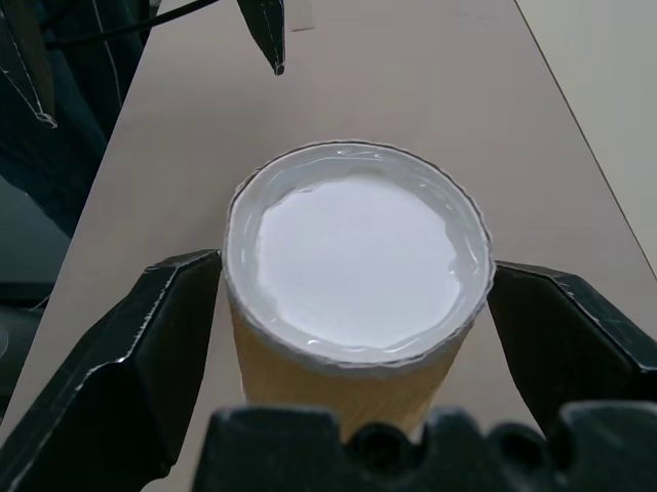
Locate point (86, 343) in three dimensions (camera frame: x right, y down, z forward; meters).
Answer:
(-0.035, 0.015, 0.059)

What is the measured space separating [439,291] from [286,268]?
29mm

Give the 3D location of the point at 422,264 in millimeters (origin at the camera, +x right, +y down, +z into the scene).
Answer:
(20, 4, 81)

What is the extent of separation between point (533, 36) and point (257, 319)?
1.566 feet

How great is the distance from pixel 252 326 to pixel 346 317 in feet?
0.06

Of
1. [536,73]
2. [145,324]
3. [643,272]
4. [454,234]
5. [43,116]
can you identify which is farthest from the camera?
[536,73]

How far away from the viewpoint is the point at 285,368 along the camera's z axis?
0.240ft

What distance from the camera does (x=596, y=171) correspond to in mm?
314

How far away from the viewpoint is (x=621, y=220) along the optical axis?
0.28 metres

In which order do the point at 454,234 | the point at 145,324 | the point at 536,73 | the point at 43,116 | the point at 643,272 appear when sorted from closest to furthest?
the point at 145,324 → the point at 454,234 → the point at 43,116 → the point at 643,272 → the point at 536,73

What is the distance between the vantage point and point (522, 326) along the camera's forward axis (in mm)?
83

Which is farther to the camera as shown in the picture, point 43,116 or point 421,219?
point 43,116

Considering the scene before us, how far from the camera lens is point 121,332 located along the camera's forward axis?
6.0 cm

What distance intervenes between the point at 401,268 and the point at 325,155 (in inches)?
1.24

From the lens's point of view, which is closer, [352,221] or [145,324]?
[145,324]

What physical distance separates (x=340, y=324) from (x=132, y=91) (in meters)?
0.36

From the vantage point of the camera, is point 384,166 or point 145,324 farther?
point 384,166

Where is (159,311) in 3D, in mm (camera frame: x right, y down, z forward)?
(-27, 11, 65)

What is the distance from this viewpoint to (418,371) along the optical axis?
7.1cm

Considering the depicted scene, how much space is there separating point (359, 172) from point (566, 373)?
0.186 ft

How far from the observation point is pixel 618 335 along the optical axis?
0.200ft

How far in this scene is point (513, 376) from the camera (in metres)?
0.09

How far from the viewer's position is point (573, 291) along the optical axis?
70mm
